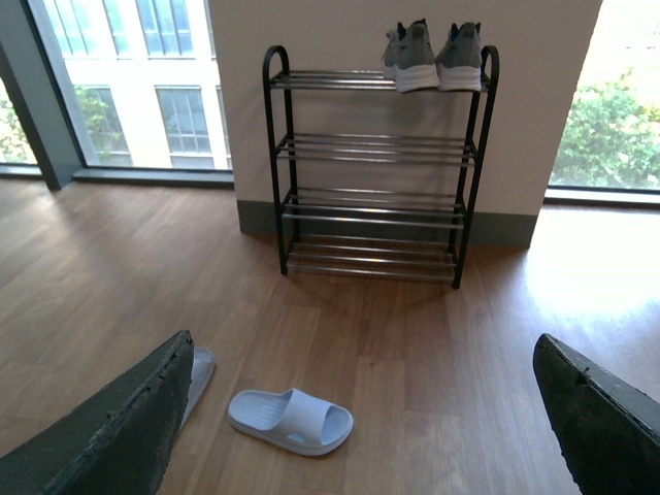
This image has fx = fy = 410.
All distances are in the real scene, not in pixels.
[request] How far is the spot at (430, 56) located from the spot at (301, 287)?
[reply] 61 centimetres
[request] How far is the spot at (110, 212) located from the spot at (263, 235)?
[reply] 59 centimetres
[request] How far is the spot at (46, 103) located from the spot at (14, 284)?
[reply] 79 centimetres
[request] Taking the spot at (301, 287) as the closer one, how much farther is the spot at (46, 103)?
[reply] 44 centimetres
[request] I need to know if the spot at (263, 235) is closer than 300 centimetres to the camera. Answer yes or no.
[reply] Yes
